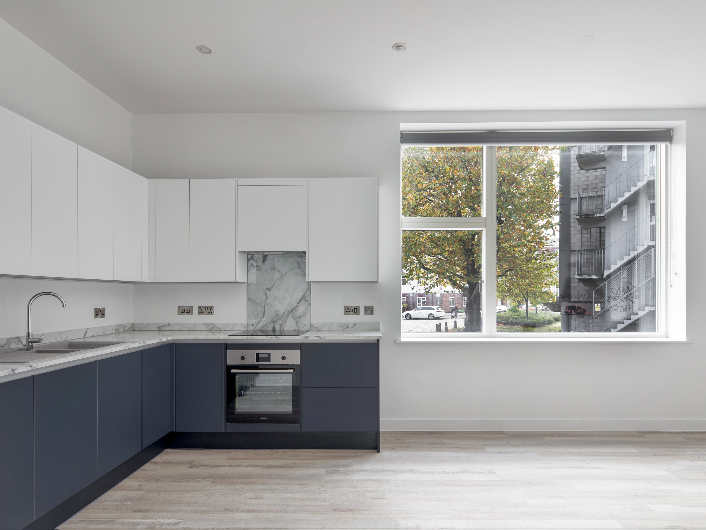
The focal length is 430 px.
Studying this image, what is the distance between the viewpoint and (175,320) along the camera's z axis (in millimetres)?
3683

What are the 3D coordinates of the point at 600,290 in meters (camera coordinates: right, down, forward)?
(2.22, 0.23, 3.88)

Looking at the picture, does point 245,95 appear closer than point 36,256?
No

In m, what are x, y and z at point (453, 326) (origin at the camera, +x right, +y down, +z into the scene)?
(0.90, 0.55, 3.88)

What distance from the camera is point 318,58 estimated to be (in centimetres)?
279

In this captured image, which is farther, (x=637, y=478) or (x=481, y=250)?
(x=481, y=250)

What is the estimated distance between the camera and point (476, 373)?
144 inches

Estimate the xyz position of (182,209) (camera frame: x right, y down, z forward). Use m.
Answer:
(-1.35, -0.43, 3.40)

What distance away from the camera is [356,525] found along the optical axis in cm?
218

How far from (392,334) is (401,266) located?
1.92ft

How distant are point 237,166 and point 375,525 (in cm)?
289

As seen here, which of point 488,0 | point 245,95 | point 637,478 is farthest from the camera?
point 245,95

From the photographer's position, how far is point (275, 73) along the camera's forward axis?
9.87 feet

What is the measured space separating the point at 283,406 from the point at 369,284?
3.95 feet

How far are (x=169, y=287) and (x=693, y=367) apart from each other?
4.49 meters

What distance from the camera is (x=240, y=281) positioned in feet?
11.3

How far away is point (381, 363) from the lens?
367 cm

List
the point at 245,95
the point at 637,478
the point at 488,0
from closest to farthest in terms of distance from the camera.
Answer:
the point at 488,0 < the point at 637,478 < the point at 245,95

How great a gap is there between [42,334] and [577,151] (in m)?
4.38

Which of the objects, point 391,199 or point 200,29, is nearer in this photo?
point 200,29

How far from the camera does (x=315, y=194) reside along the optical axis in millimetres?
3399

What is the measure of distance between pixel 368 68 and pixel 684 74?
2.24 meters

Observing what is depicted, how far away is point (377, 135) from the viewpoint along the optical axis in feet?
12.2
